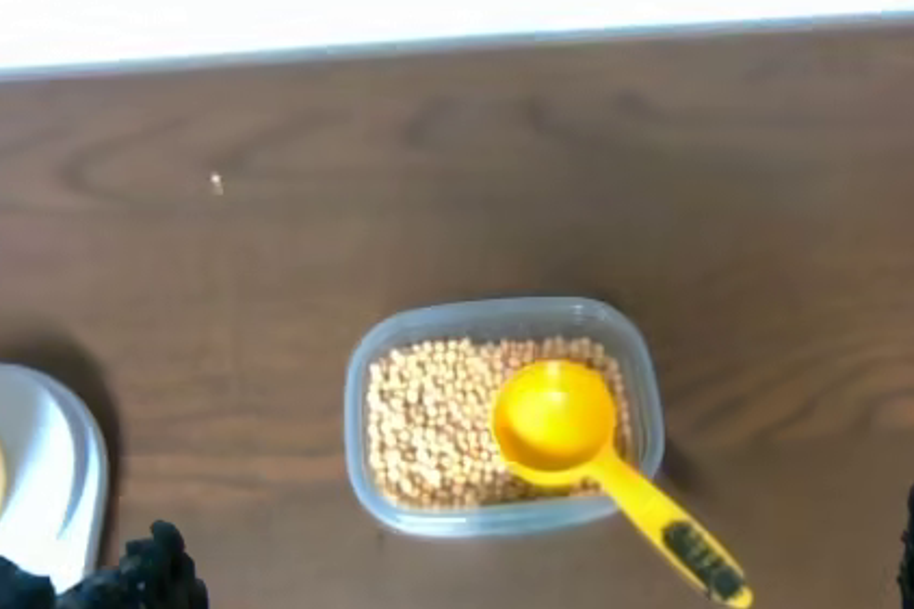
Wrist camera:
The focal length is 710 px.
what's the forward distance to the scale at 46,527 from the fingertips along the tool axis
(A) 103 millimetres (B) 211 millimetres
(B)
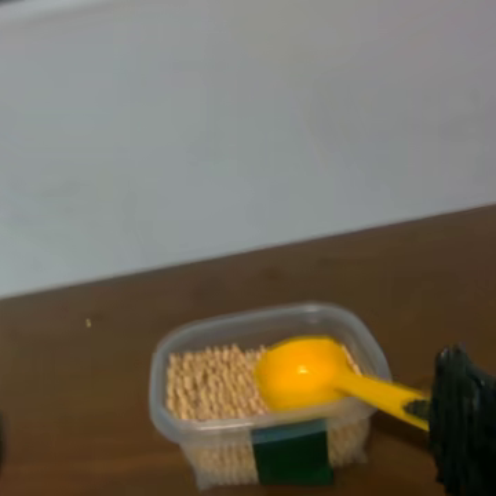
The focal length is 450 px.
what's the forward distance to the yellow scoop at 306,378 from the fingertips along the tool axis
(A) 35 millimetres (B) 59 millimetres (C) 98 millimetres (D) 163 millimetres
(D)
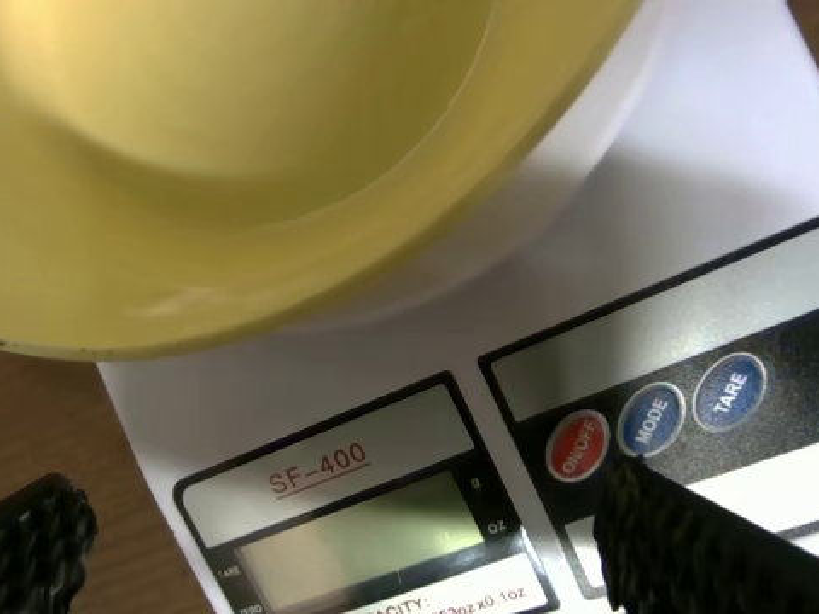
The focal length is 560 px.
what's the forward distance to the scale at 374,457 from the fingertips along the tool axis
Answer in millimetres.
20 millimetres
